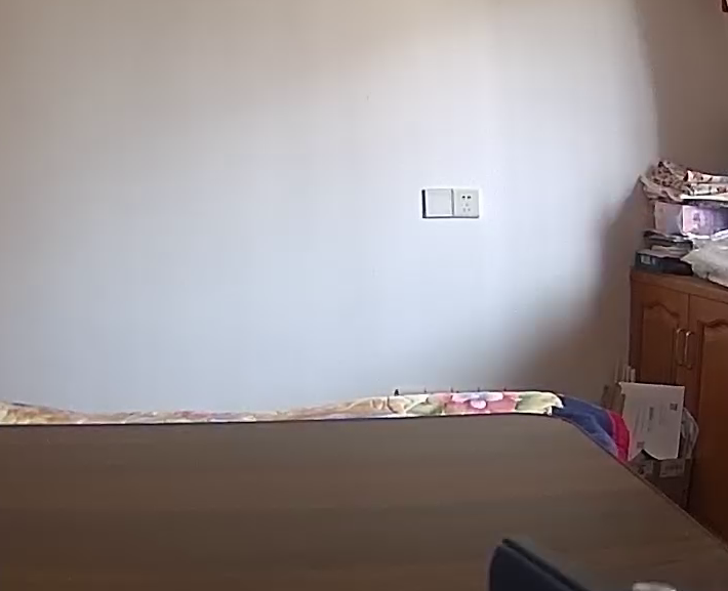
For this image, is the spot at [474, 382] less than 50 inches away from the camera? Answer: No
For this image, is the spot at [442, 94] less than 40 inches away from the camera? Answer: No
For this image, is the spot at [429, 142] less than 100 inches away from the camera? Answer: Yes
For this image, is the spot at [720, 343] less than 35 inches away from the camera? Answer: No
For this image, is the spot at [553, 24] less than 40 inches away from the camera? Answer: No
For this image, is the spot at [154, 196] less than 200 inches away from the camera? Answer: Yes
